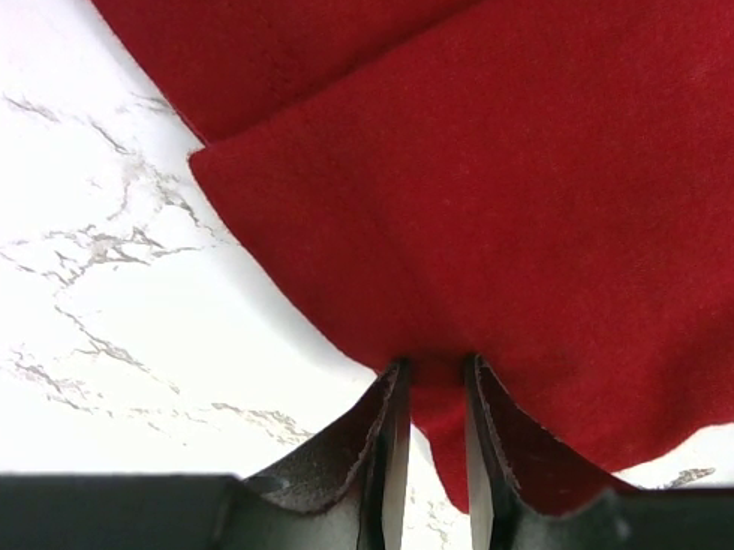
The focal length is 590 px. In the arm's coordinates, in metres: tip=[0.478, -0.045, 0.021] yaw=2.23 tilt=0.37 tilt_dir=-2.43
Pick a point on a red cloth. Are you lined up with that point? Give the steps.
Red cloth: pixel (607, 164)
Going straight down, the gripper lands at: (434, 370)
Error right in the picture: about 0.037 m
Error up in the picture: about 0.053 m
Picture right, in the arm's axes = (cos(yaw), sin(yaw)) = (cos(2.23), sin(2.23)) = (-0.612, 0.790)
Picture up, in the arm's axes = (-sin(yaw), cos(yaw)) = (-0.790, -0.612)
Move = error right * picture right + error up * picture up = 0.037 * (-0.612, 0.790) + 0.053 * (-0.790, -0.612) = (-0.065, -0.003) m
New position = tip + move = (0.478, -0.045) + (-0.065, -0.003) = (0.413, -0.048) m
Distance to move = sqrt((-0.065)^2 + (-0.003)^2) = 0.065 m
Lined up (within 0.02 m)? 0.065 >= 0.02, so no
